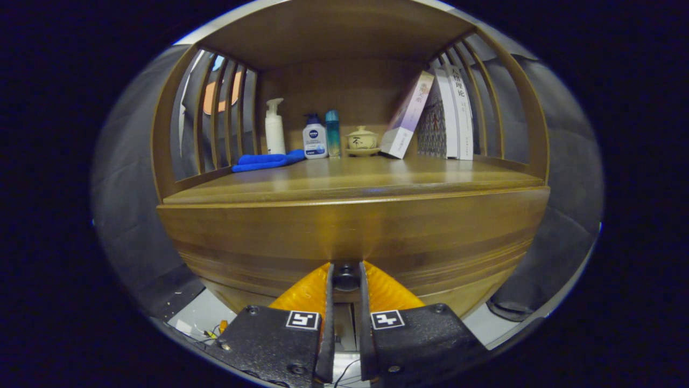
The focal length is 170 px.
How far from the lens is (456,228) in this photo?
0.411 feet

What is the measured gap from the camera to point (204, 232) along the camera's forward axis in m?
0.133

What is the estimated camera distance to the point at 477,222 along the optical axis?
0.123 metres

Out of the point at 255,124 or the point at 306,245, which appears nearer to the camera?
the point at 306,245

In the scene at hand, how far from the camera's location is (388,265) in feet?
0.455

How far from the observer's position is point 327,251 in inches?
5.33

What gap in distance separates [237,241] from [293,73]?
61.0 cm

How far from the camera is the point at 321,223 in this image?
0.127 m

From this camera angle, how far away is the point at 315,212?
123 mm

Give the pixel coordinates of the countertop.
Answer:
(355, 175)

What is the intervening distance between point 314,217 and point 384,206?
51 millimetres

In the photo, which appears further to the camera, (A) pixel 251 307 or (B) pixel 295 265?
(B) pixel 295 265

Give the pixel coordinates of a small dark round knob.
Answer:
(345, 278)

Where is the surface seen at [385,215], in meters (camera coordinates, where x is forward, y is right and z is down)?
(0.123, 0.026, 0.016)

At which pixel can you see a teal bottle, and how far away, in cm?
(332, 133), 49.4 cm

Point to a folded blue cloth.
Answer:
(266,160)

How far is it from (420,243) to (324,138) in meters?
0.469

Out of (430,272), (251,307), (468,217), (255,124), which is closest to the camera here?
(251,307)

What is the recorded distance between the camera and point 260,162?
0.330m

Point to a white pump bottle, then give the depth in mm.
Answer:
(275, 127), 436 mm

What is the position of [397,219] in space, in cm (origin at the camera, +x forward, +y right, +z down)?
(12.4, 3.5, 2.0)

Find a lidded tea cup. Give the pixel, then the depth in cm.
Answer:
(361,139), 42.9 cm

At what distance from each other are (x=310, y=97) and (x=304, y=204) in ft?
1.733
